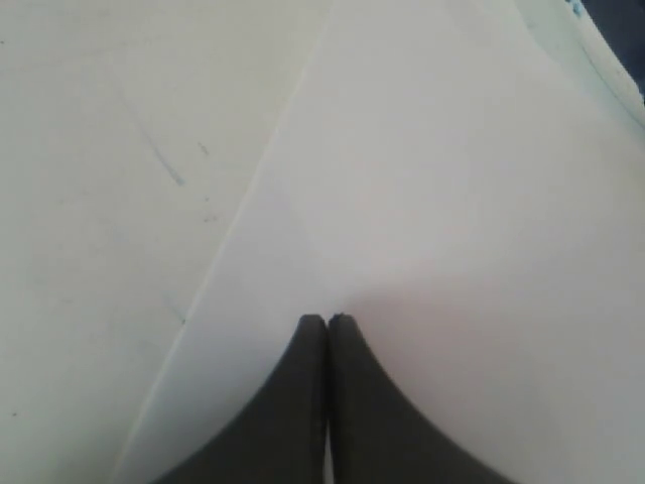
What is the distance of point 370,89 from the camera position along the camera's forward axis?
16.9 cm

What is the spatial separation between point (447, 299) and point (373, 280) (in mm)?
26

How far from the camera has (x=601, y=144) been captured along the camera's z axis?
0.217 metres

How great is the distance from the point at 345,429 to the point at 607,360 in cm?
13.5

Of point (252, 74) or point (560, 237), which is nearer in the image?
point (252, 74)

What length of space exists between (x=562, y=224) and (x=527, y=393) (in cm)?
6.8

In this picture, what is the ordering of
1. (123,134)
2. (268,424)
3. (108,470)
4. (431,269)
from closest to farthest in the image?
(268,424) < (108,470) < (123,134) < (431,269)

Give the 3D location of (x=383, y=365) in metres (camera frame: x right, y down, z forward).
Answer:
(0.017, 0.039, 0.132)

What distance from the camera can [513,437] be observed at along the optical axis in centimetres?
14.1

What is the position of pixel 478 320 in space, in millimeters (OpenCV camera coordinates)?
(48, 31, 152)

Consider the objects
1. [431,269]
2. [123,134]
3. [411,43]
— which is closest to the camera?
[123,134]

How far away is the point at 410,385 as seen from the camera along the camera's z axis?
13.4 cm

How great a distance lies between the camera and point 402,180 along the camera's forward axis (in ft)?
0.524

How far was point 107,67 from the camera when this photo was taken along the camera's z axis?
129mm

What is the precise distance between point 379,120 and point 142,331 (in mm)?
99

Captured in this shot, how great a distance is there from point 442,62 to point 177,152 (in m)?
0.113

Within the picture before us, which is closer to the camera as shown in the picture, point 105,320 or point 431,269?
point 105,320

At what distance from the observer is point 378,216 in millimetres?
150

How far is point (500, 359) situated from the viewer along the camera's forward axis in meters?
0.150

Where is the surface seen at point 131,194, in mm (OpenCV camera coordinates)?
(-45, -6, 120)

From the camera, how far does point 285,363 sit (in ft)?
0.299

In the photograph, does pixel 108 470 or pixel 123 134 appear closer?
pixel 108 470

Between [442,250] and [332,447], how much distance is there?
0.078m
